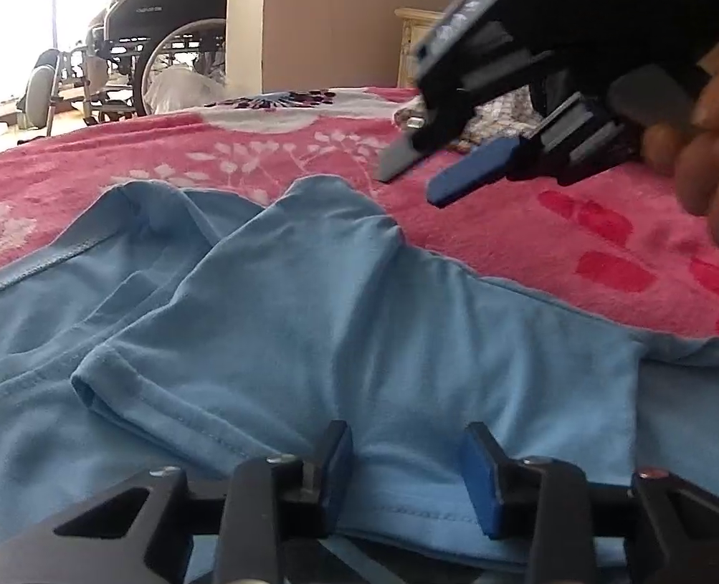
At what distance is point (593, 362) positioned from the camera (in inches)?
6.75

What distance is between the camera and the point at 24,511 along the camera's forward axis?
0.382 feet

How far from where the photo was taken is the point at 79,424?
147 millimetres

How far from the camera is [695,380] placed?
175mm

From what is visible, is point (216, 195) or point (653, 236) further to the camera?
point (653, 236)

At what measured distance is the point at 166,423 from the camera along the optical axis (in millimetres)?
143

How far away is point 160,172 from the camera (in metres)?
0.317

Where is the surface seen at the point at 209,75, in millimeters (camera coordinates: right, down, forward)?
(-492, -696, 1584)

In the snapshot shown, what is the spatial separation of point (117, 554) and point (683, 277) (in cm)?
29.3

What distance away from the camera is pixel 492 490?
98mm

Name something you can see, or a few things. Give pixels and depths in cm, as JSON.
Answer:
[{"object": "pink floral blanket", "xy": [651, 247], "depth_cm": 28.7}, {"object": "wheelchair", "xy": [164, 32], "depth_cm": 155.8}, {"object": "light blue T-shirt", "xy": [7, 418], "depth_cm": 14.4}]

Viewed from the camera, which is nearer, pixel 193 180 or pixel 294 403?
pixel 294 403

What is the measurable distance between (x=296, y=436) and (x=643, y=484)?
0.300 feet

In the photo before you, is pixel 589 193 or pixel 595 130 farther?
pixel 589 193

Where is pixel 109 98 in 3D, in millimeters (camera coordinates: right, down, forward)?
(-981, -750, 1820)

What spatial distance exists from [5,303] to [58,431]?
0.287 feet

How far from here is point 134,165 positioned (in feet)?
1.066

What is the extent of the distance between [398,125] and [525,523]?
0.371 meters
